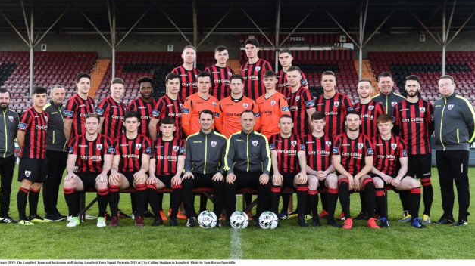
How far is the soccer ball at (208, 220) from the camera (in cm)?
477.3
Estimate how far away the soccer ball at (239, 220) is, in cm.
470.7
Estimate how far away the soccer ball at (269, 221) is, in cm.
472.3
